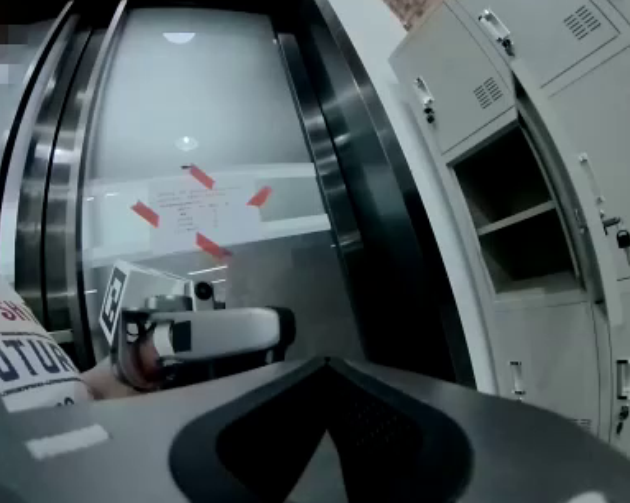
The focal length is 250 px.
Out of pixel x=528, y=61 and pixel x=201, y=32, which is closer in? Pixel x=528, y=61.
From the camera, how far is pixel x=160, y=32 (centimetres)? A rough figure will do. 73 centimetres.
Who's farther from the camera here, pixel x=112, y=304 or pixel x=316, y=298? Pixel x=316, y=298.
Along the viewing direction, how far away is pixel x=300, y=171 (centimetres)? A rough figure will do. 78 centimetres.
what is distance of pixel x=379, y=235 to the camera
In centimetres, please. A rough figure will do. 72 centimetres.
